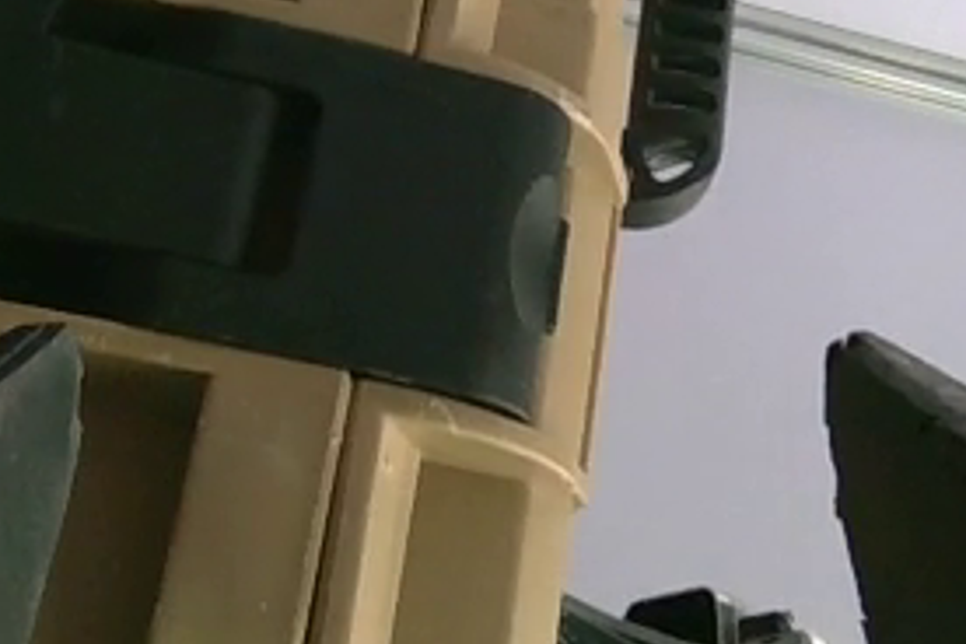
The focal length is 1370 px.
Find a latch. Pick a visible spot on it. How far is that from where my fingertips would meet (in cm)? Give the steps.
Where the fingertips would meet: pixel (435, 344), depth ≈ 14.9 cm
Latch: pixel (201, 173), depth ≈ 19.4 cm
Forward = object depth − fingertip depth = 19.4 − 14.9 = 4.5 cm
Right of the fingertips ≈ -3.4 cm
Down from the fingertips ≈ -1.8 cm
Total distance = √(forward² + right² + down²) = √(4.5² + (-3.4)² + (-1.8)²) = 5.9 cm
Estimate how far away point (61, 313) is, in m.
0.185
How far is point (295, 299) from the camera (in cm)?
19.0
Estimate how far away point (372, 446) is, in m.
0.185
